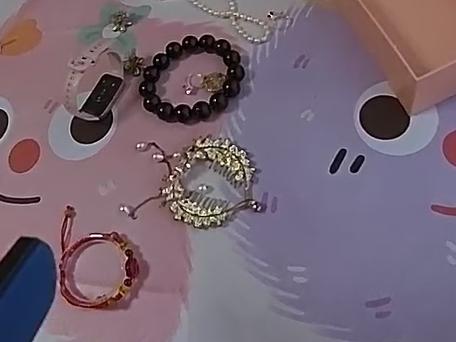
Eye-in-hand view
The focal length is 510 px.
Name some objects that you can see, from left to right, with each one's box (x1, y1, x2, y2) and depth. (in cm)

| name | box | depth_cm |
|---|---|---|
| red braided bracelet | [58, 206, 140, 310] | 36.0 |
| black bead bracelet | [139, 34, 246, 124] | 40.7 |

